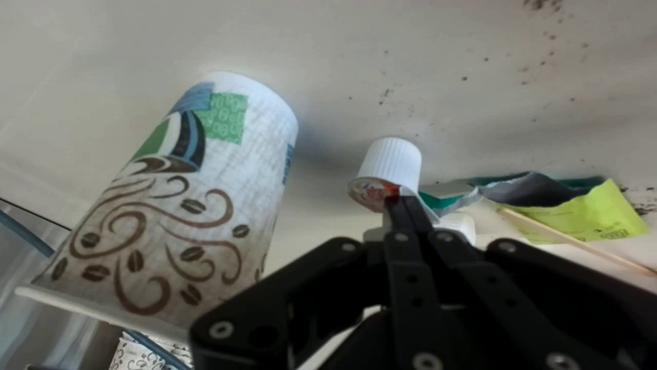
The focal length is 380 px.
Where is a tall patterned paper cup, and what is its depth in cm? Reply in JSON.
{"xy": [185, 205], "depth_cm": 13.7}
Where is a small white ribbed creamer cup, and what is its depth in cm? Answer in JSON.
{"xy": [392, 161], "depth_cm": 17.7}
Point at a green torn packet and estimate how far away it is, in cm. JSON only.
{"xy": [580, 215], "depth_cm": 17.8}
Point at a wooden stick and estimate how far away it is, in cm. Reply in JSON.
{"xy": [570, 239], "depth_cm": 20.3}
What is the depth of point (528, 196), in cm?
18.6
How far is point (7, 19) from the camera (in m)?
0.187
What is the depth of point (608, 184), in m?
0.167
